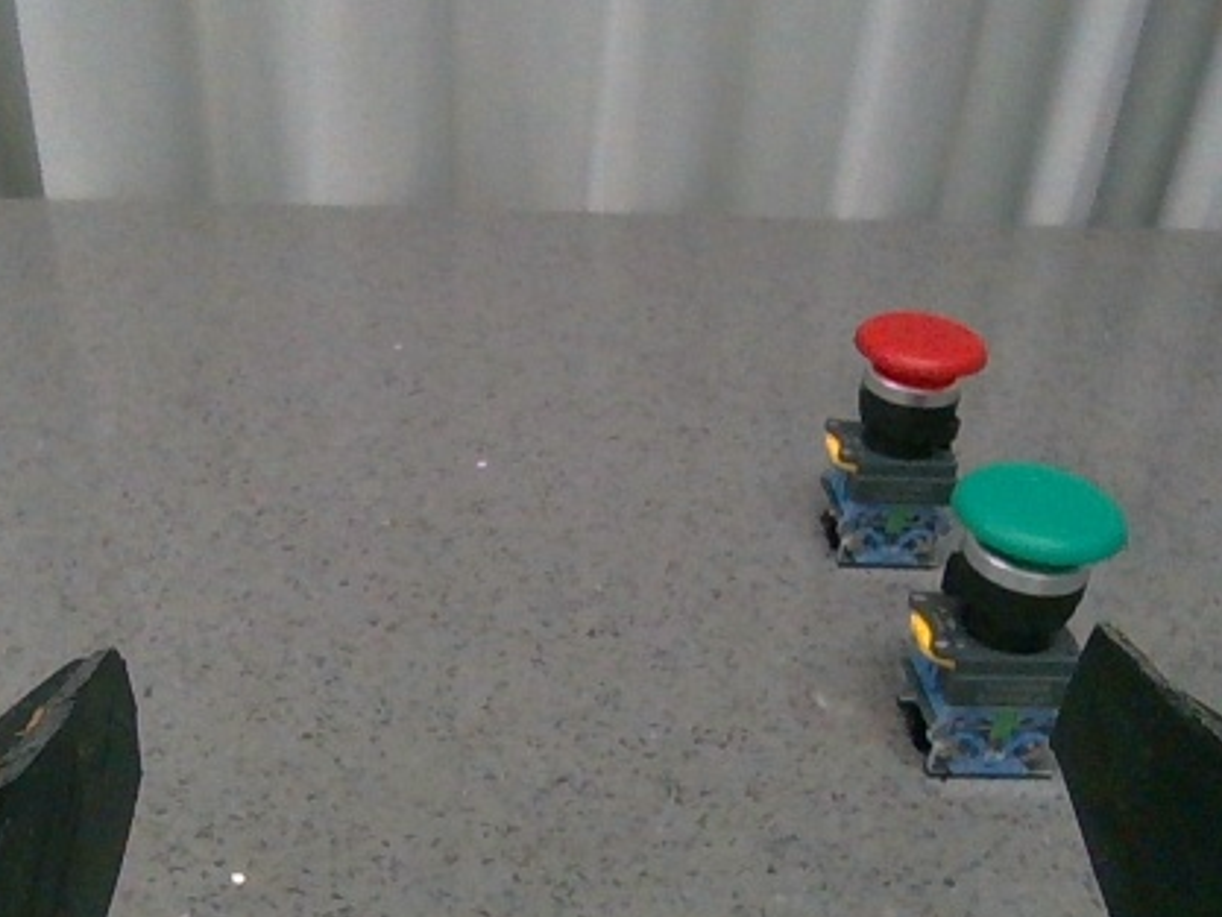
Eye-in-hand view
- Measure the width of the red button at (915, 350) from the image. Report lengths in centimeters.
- approx. 3.6cm
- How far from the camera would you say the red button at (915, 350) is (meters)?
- approx. 0.342m
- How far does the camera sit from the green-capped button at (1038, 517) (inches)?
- approx. 10.5in
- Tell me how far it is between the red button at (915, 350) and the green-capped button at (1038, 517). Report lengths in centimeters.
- approx. 8.7cm
